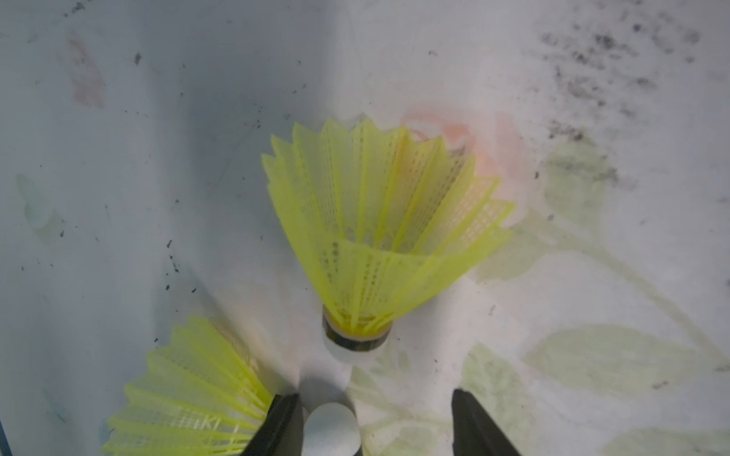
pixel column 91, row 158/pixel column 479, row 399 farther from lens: Pixel column 91, row 158.
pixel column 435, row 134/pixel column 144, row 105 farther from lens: Pixel column 144, row 105.
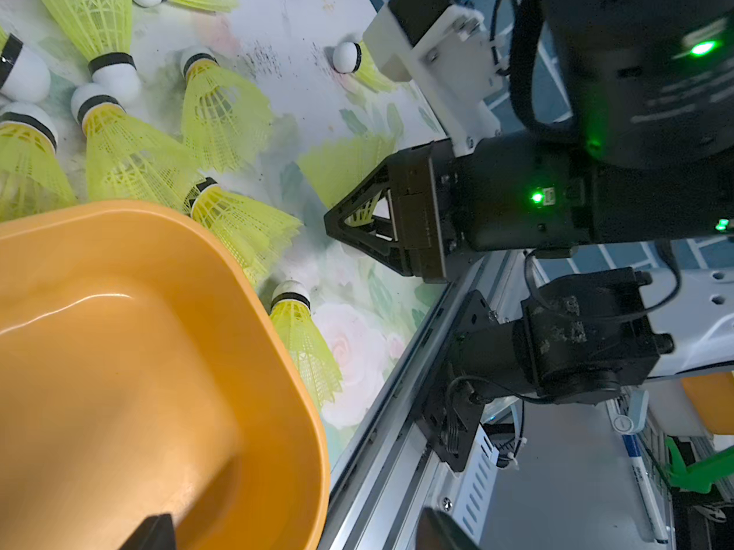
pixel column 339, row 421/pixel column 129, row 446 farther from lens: Pixel column 339, row 421.
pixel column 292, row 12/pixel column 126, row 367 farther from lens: Pixel column 292, row 12.
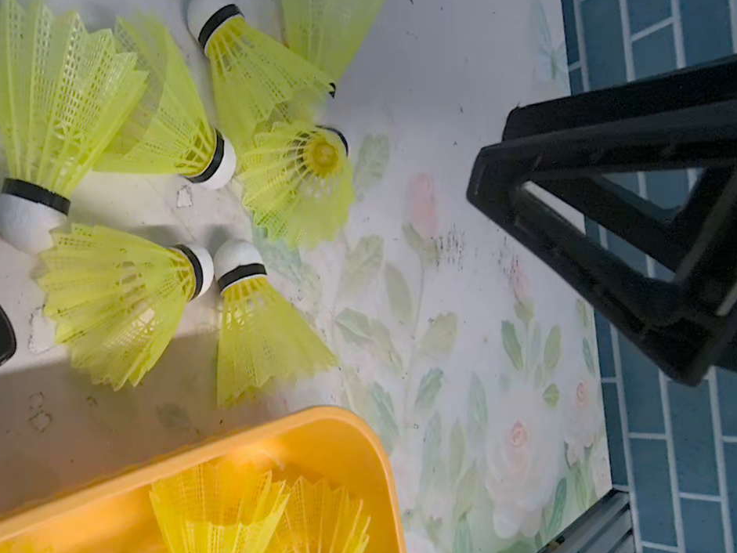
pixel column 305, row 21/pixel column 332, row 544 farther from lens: Pixel column 305, row 21.
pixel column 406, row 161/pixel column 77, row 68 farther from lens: Pixel column 406, row 161.
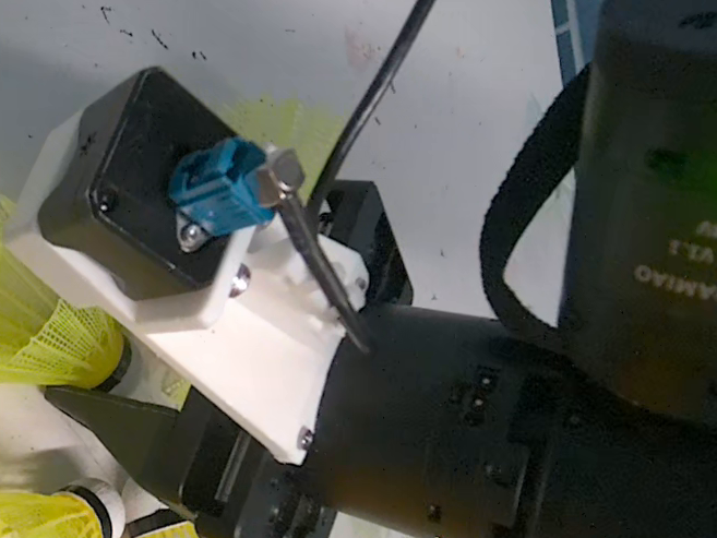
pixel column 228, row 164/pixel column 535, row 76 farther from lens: Pixel column 535, row 76.
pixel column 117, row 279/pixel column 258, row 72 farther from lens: Pixel column 258, row 72.
